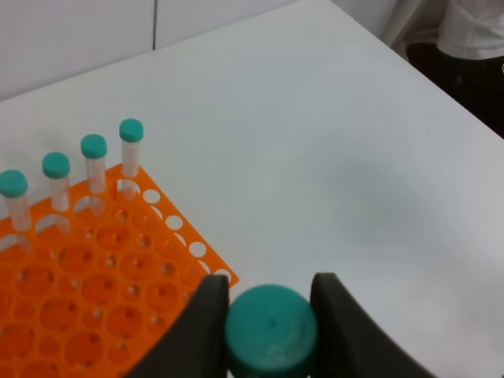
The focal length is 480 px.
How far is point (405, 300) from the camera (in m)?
0.483
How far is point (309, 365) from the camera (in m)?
0.102
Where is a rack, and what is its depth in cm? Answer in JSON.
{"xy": [87, 291], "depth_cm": 40.3}
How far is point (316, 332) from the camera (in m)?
0.107
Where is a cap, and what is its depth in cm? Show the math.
Position in the image: (272, 330)
Endpoints: (224, 331), (318, 331)
Span in the image = 318 - 224 = 94 px
Actual span ≈ 2.1 cm
Depth = focal length · actual span / span in the image = 480 · 2.1 / 94 = 10.7 cm
